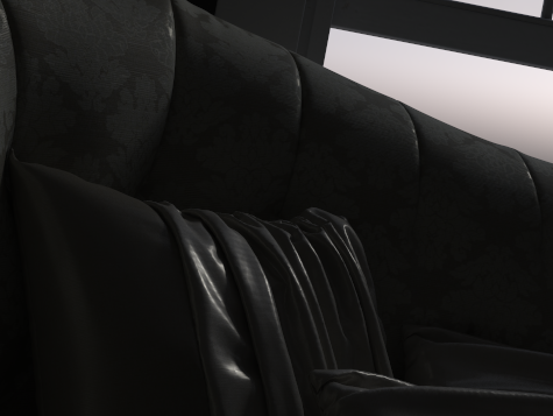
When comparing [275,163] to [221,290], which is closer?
[221,290]

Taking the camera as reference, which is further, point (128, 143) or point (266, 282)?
point (128, 143)

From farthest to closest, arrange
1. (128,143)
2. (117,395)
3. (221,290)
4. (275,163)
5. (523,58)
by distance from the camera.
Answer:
(523,58) > (275,163) > (128,143) > (221,290) > (117,395)

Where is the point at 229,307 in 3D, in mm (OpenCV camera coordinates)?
(-54, 114, 1209)

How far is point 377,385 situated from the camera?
121 cm

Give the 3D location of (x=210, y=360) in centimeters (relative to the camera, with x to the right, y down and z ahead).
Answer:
(-7, 16, 113)

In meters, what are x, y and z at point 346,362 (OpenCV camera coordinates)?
(0.09, 0.19, 1.31)

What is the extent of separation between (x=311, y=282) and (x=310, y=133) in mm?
305

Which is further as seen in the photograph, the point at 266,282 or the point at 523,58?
the point at 523,58

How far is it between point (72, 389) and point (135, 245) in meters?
0.18

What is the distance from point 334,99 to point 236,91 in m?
0.18

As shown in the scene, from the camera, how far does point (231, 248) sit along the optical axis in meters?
1.26

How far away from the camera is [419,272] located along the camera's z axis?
1.56 m

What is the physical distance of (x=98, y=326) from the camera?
1142 millimetres

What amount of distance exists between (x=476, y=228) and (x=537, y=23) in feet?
2.62

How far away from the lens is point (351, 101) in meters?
1.63

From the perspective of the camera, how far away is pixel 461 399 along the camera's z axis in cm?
117

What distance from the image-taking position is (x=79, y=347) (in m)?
1.14

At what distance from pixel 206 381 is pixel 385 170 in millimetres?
568

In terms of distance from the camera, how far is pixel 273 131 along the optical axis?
1532 mm

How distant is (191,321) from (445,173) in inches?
23.9

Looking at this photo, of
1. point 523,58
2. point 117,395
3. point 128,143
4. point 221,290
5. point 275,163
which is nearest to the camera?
point 117,395

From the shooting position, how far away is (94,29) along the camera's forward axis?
1.36 meters
